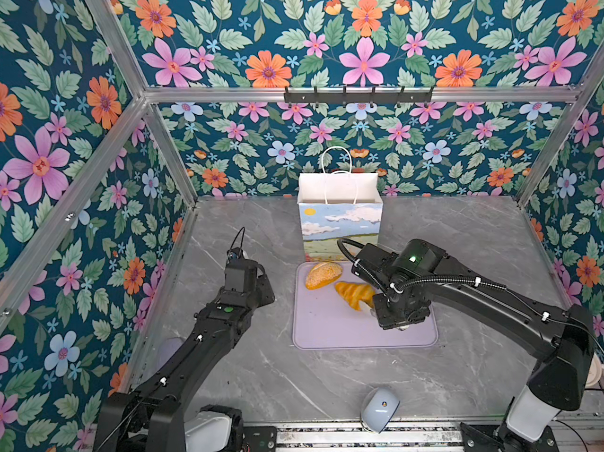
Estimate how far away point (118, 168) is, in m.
0.889
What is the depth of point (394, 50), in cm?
87.3
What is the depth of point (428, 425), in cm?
79.2
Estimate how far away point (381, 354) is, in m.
0.886
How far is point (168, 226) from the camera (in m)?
1.144
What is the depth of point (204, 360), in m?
0.537
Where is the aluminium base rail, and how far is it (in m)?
(403, 444), 0.771 m
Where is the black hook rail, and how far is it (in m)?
(316, 98), 0.939 m
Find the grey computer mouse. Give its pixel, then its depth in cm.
(380, 405), 72.6 cm
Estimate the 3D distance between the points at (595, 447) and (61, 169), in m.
1.293
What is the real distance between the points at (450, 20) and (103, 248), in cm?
99.5
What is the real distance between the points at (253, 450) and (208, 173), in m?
0.851
